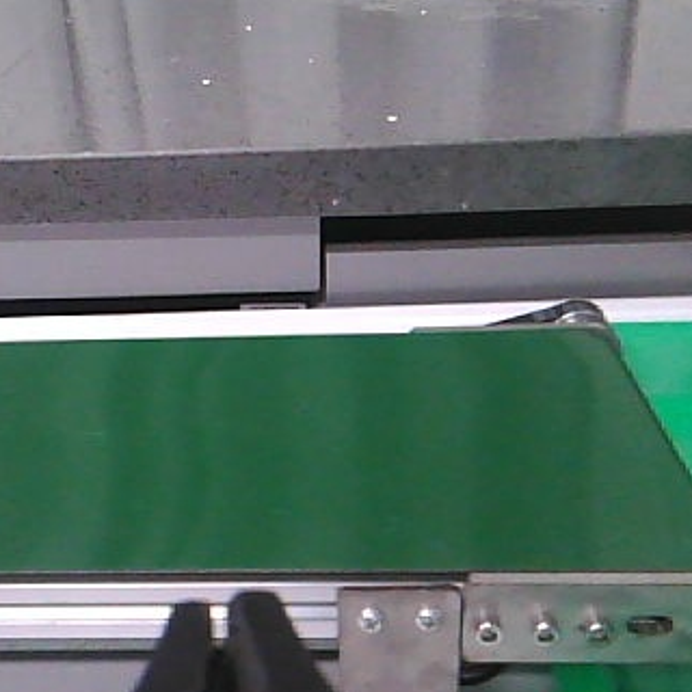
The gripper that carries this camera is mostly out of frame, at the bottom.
Input: pointing line of jaws within 5 centimetres of the silver end bracket near 610,628
Output: No
Input: Along the approach axis only, how far from the fingertips to the silver end bracket near 610,628? (Unit: centimetres) Number only.
Output: 14.8
